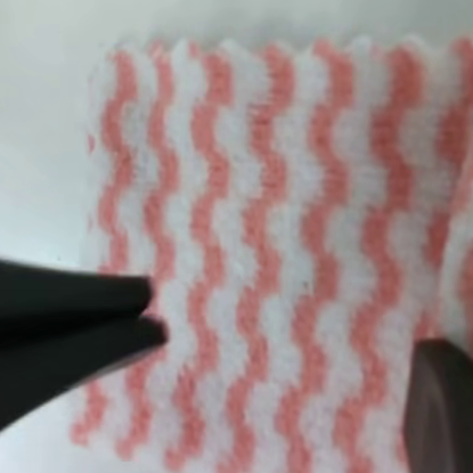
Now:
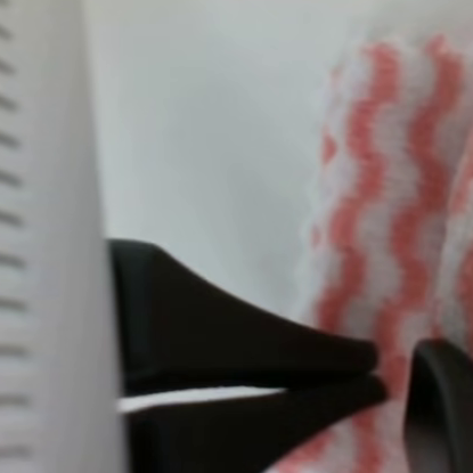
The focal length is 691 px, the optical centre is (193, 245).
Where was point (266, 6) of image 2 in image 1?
[69, 8]
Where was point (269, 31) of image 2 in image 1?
[74, 30]
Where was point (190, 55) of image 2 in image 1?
[11, 59]
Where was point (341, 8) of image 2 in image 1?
[130, 4]
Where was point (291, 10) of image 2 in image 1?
[90, 10]
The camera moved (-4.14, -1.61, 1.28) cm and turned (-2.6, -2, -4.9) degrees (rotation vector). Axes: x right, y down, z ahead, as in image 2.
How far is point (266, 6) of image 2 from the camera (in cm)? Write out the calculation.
Same point in image 1: (69, 8)
Lens distortion: small
Corrected for the turn = (69, 8) rotated by (2.6, 2, 4.9) degrees = (114, -35)
Parallax in x = 114 - 266 = -152 px
Pixels from centre = 114 - 193 = -79 px
Depth = (focal length × move right - pixels from centre × move ahead) / parallax = (691 × (-4.14) - (-79) × 1.28) / (-152) = (-2860.74 - (-101.12)) / (-152) = -2759.62 / (-152) = 18.2 cm
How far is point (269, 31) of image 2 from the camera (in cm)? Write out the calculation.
Same point in image 1: (74, 30)
Lens distortion: small
Corrected for the turn = (74, 30) rotated by (2.6, 2, 4.9) degrees = (117, -12)
Parallax in x = 117 - 269 = -152 px
Pixels from centre = 117 - 193 = -76 px
Depth = (focal length × move right - pixels from centre × move ahead) / parallax = (691 × (-4.14) - (-76) × 1.28) / (-152) = (-2860.74 - (-97.28)) / (-152) = -2763.46 / (-152) = 18.2 cm
